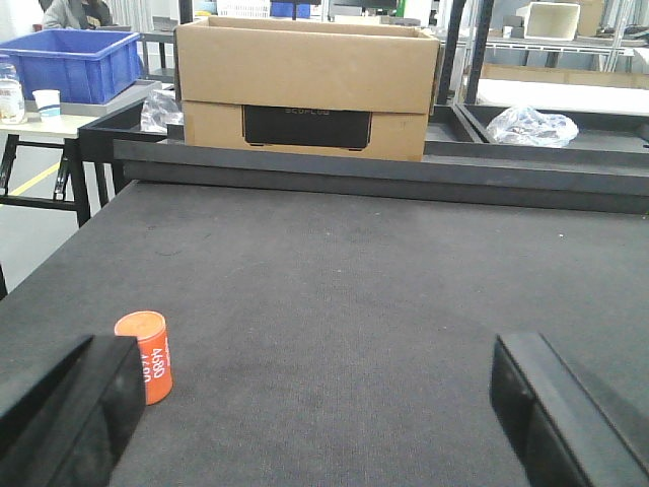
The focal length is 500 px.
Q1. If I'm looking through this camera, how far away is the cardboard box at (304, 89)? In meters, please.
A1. Looking through the camera, the cardboard box at (304, 89) is about 0.914 m away.

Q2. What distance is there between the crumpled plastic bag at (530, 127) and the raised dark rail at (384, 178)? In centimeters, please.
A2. The actual distance between the crumpled plastic bag at (530, 127) and the raised dark rail at (384, 178) is close to 47.8 cm.

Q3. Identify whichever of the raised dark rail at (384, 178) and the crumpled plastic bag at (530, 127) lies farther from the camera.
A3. Of the raised dark rail at (384, 178) and the crumpled plastic bag at (530, 127), the camera is farther from the crumpled plastic bag.

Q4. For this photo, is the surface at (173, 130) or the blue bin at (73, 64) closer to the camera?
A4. Between the surface at (173, 130) and the blue bin at (73, 64), the one closer to the camera is the surface at (173, 130).

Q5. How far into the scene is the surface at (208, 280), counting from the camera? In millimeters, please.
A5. In this image, the depth of the surface at (208, 280) is roughly 667 mm.

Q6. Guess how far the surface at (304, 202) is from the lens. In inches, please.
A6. From the lens, the surface at (304, 202) is about 35.8 in away.

